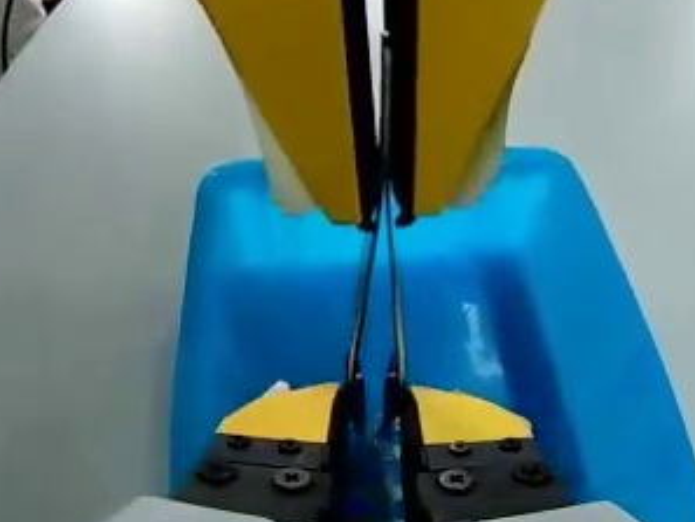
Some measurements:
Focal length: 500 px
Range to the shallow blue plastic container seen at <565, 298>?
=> 6.0 inches.
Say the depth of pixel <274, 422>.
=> 3.7 inches.
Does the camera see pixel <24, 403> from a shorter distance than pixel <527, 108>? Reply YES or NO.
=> YES.
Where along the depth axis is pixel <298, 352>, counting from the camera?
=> 6.7 inches.
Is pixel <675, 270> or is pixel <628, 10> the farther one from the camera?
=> Pixel <628, 10>.
